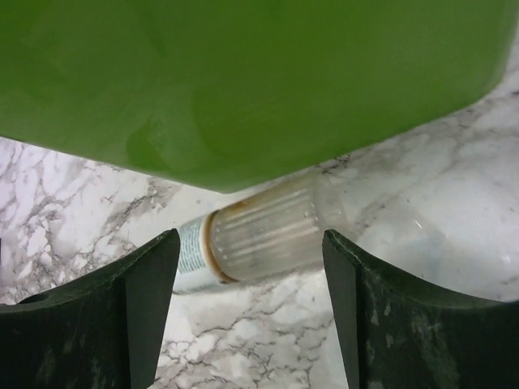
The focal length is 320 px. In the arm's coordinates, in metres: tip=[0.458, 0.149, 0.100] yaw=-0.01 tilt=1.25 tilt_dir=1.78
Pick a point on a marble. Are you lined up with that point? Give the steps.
Marble: pixel (430, 194)
Spot straight below the gripper: (314, 254)
Offset right in the picture ≈ 0.073 m
Offset up in the picture ≈ 0.030 m
Picture right, in the arm's axes = (cos(yaw), sin(yaw)) = (cos(-0.01), sin(-0.01)) = (1.000, -0.010)
Picture up, in the arm's axes = (-sin(yaw), cos(yaw)) = (0.010, 1.000)
Move = offset right × picture right + offset up × picture up = 0.073 × (1.000, -0.010) + 0.030 × (0.010, 1.000) = (0.073, 0.029) m
Goal = tip + move = (0.458, 0.149) + (0.073, 0.029) = (0.531, 0.178) m
Distance to move = √(0.073² + 0.029²) = 0.079 m
Lined up (within 0.02 m)? 0.079 ≥ 0.02, so no
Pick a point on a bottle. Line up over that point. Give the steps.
Bottle: pixel (268, 234)
Spot straight below the gripper: (314, 254)
Offset right in the picture ≈ -0.020 m
Offset up in the picture ≈ 0.012 m
Picture right, in the arm's axes = (cos(yaw), sin(yaw)) = (cos(-0.01), sin(-0.01)) = (1.000, -0.010)
Picture up, in the arm's axes = (-sin(yaw), cos(yaw)) = (0.010, 1.000)
Move = offset right × picture right + offset up × picture up = -0.020 × (1.000, -0.010) + 0.012 × (0.010, 1.000) = (-0.020, 0.012) m
Goal = tip + move = (0.458, 0.149) + (-0.020, 0.012) = (0.438, 0.161) m
Distance to move = √((-0.020)² + 0.012²) = 0.023 m
Lined up before the move (within 0.02 m)? 0.023 ≥ 0.02, so no
